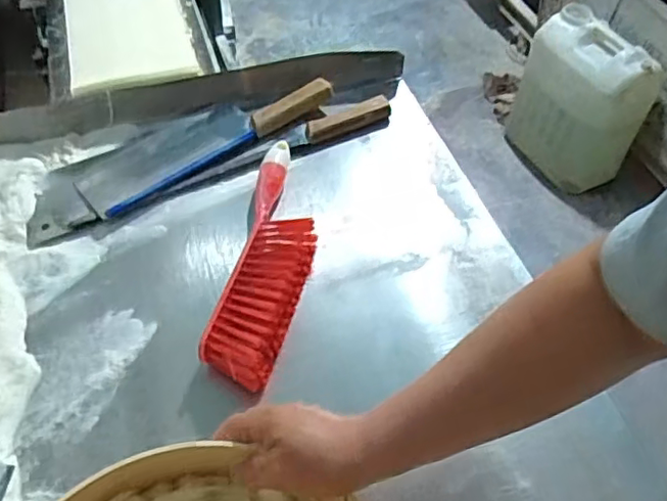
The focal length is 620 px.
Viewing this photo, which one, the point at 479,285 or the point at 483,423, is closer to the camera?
the point at 483,423

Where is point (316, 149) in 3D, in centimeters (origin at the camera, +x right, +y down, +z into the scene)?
(-2.1, -12.1, 75.2)

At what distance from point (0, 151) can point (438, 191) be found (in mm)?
511

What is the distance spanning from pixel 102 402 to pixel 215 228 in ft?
0.740

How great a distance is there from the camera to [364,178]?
73.4cm

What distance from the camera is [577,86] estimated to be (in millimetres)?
1553

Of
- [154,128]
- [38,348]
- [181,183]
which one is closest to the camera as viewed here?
[38,348]

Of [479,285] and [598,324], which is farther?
[479,285]

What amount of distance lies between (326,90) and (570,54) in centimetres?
95.4

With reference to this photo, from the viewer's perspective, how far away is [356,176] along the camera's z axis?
734 millimetres

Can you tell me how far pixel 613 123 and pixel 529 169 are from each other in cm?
24.7

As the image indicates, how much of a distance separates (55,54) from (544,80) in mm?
1174

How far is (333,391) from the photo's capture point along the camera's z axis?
1.867ft

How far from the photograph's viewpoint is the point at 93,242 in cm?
67.5

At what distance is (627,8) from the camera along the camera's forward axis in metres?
1.573

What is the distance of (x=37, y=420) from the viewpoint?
0.555 m

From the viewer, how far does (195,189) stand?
709 mm

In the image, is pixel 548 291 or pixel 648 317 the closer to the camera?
pixel 648 317

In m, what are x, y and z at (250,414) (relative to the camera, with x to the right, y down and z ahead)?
(-0.060, 0.120, 0.457)

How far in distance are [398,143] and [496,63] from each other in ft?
4.913

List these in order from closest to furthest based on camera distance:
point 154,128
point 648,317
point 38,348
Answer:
point 648,317
point 38,348
point 154,128

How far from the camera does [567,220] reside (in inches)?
63.35

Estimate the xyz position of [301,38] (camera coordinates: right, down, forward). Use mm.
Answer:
(-108, -726, 2140)
